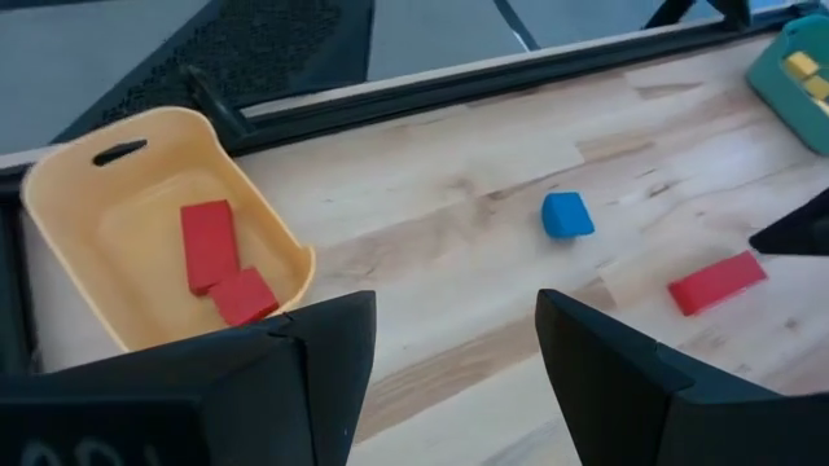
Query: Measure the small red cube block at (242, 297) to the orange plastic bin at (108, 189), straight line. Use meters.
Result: approx. 0.12 meters
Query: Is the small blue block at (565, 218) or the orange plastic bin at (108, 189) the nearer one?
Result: the orange plastic bin
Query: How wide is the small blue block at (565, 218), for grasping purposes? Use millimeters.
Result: approx. 37 millimeters
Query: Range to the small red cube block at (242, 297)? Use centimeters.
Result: approx. 25 centimeters
